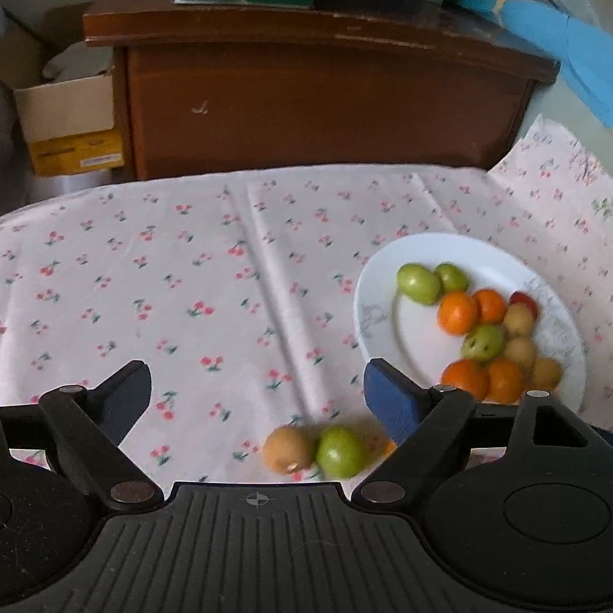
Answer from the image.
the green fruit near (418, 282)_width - 0.026 m
